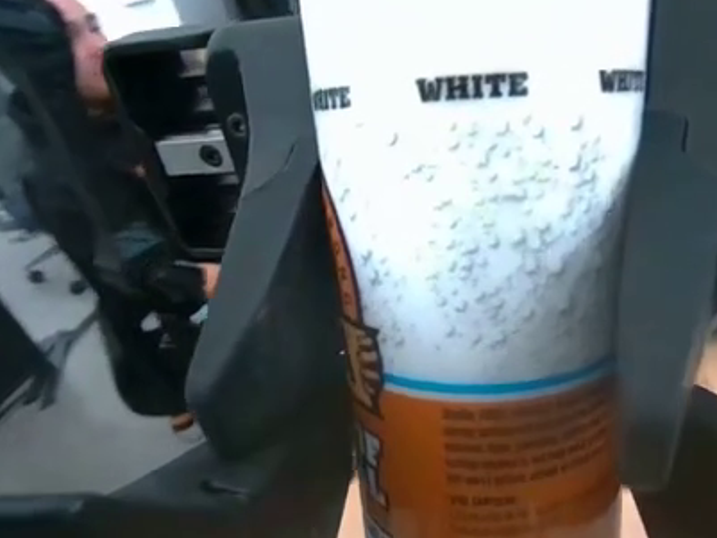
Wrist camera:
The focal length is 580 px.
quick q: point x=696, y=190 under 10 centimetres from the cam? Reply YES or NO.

YES

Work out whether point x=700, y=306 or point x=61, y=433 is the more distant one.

Point x=61, y=433

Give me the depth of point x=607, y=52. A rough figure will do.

6 centimetres

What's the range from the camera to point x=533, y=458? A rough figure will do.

7 centimetres

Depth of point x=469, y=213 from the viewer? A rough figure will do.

7 centimetres

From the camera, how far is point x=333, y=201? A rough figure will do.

8 centimetres

